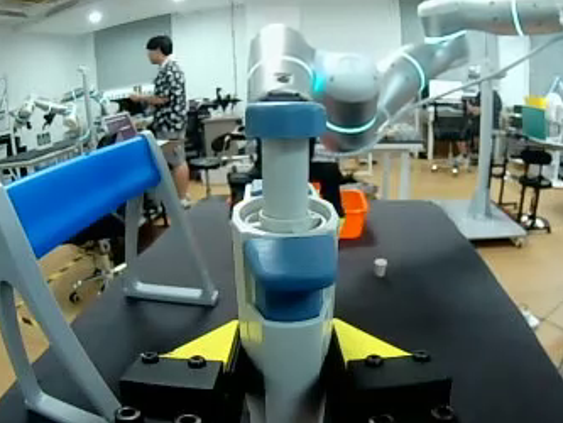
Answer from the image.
Q1. how far away is the surface at (409, 334) from the surface at (558, 105)
Tell me briefly.
A1. approx 430.1 cm

Q2. Is it the surface at (26, 241) or the surface at (409, 334) that's closer to the camera? Tell me briefly.
A2. That's the surface at (26, 241).

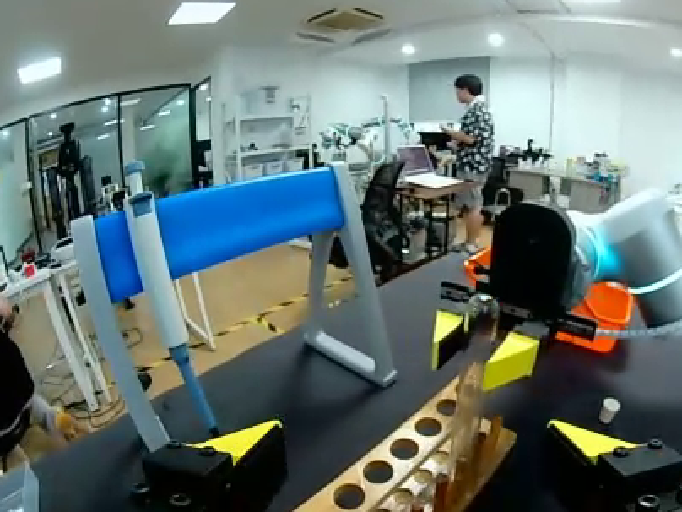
Q3. how far away is the surface at (490, 156) from the surface at (233, 467)
Tell me briefly.
A3. approx 309.4 cm

Q4. Is it the surface at (508, 58) or the surface at (475, 132) that's closer to the camera? Tell me briefly.
A4. That's the surface at (475, 132).

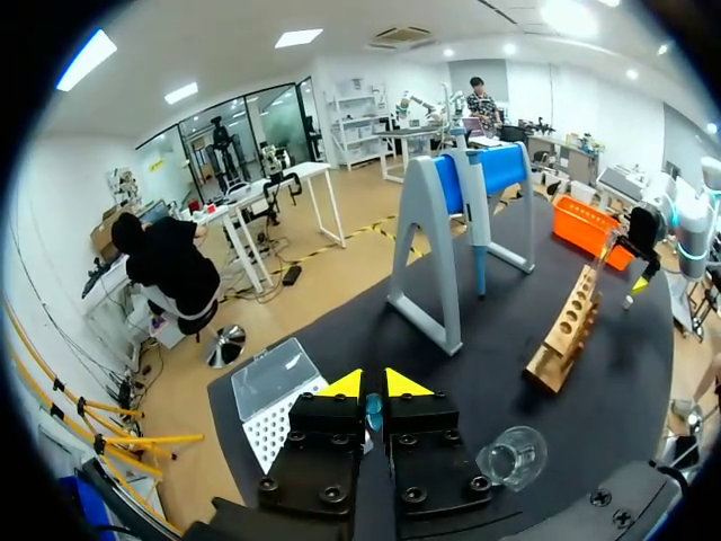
Q5. how far away is the surface at (219, 140) from the stand located at (434, 234)
Tell me briefly.
A5. approx 293.9 cm

Q6. Is it the surface at (274, 191) or the stand located at (434, 234) that's closer to the camera? Tell me briefly.
A6. That's the stand located at (434, 234).

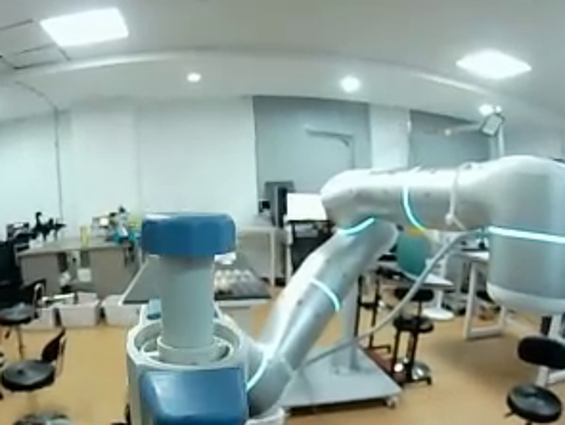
Q7. how far away is the surface at (69, 180) from the surface at (462, 313)
Tell me briefly.
A7. approx 520.9 cm

Q8. Is it the surface at (113, 25) or the surface at (397, 420) that's closer to the camera? Tell me briefly.
A8. That's the surface at (397, 420).

